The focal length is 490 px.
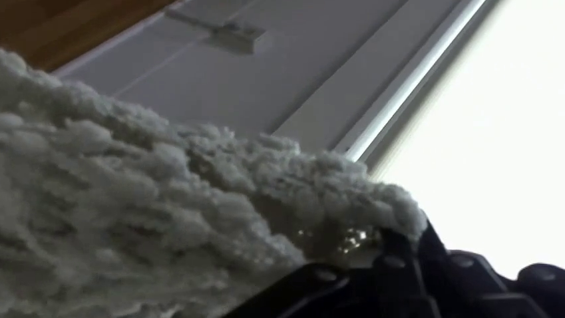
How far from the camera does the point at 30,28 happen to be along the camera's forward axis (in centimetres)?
113.9

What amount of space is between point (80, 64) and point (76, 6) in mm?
143

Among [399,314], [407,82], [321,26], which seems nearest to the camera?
[399,314]

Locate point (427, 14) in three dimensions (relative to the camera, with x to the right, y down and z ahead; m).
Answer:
(0.372, -0.367, 1.254)

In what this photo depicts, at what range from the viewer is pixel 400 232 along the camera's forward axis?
0.473 feet

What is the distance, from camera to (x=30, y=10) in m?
1.123

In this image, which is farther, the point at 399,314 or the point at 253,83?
the point at 253,83

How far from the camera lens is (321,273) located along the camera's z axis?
11.7cm

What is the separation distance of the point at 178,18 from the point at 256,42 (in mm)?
277

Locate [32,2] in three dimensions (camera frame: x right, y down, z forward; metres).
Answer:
(-0.544, -0.341, 1.120)

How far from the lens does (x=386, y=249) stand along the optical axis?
133mm

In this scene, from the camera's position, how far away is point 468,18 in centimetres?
118.4

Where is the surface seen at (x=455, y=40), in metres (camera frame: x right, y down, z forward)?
(0.408, -0.279, 1.148)

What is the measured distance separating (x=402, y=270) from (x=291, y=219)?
46 millimetres

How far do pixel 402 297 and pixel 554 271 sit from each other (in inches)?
1.72

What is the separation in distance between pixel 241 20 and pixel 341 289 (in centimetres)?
135.9

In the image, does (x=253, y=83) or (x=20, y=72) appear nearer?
(x=20, y=72)

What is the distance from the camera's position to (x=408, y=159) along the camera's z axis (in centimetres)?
91.7

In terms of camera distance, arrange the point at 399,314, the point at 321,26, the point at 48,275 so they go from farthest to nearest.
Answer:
the point at 321,26 → the point at 48,275 → the point at 399,314

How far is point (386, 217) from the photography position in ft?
0.486

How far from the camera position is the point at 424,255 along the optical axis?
134 mm

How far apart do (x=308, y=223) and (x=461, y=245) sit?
69.9cm

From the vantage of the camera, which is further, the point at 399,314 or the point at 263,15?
the point at 263,15
